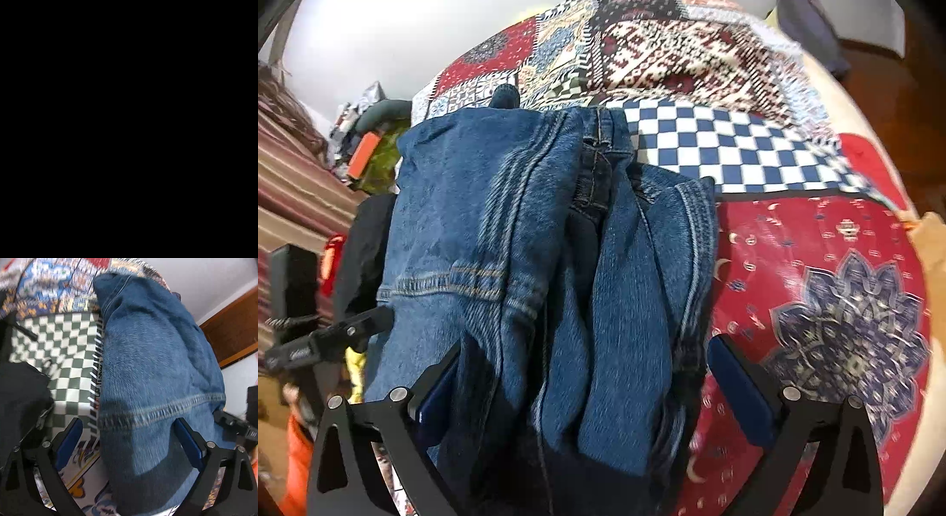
Prompt: does the spot at column 66, row 388 sit further than 7 inches away from the lens
(yes/no)
Response: no

Prompt: Is the patchwork bedspread at pixel column 64, row 341 located more distant from the camera compared to the spot at column 77, row 421? (yes/no)
Response: yes

Prompt: Report the depth value at the spot at column 74, row 402. Roughly is fine.
Response: 5 inches

Prompt: Is the spot at column 75, row 302 nearer than 10 inches to the camera or not? (yes/no)
Response: yes

